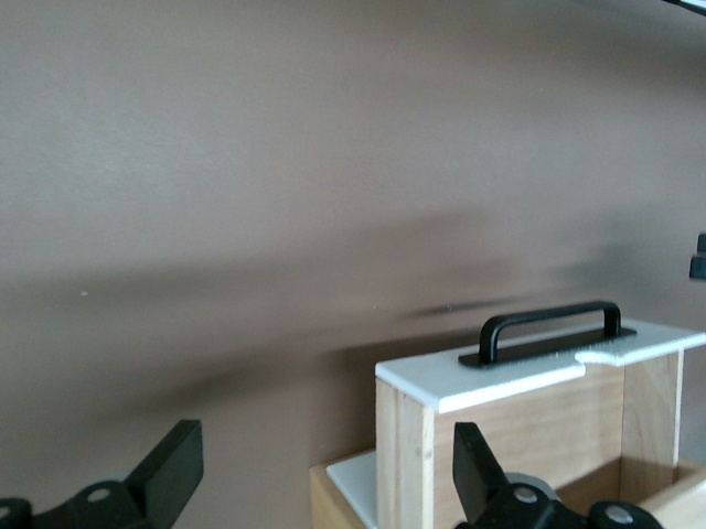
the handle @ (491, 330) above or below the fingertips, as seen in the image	above
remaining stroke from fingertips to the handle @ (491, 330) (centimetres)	17.5
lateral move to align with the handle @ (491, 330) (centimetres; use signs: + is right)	11.7
